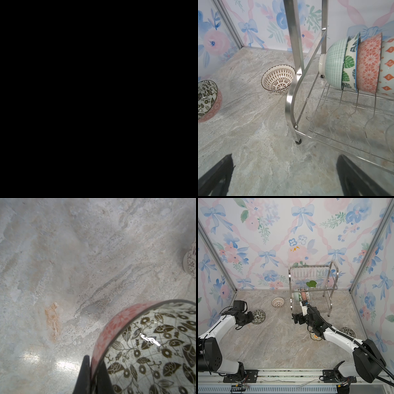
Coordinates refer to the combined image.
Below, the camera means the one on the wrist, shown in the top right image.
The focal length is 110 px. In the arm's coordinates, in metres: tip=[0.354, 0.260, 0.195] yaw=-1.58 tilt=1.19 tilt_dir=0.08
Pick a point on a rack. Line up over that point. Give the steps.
Rack: pixel (293, 91)
Going straight down, the gripper lands at: (303, 182)
Offset right in the picture ~ 0.010 m, ignoring height (the point only appears left of the landing spot because of the viewpoint)
Offset up in the picture ~ 0.103 m
Picture right, in the arm's axes = (cos(yaw), sin(yaw)) = (cos(-1.58), sin(-1.58)) = (-0.009, -1.000)
Picture up, in the arm's axes = (-sin(yaw), cos(yaw)) = (1.000, -0.009)
Move = offset right * picture right + offset up * picture up = 0.010 * (-0.009, -1.000) + 0.103 * (1.000, -0.009) = (0.103, -0.011) m
Target = tip + move = (0.354, 0.260) + (0.103, -0.011) = (0.457, 0.249) m
Distance to move = sqrt(0.103**2 + (-0.011)**2) = 0.104 m
Lined up before moving (within 0.02 m)? 0.104 >= 0.02, so no
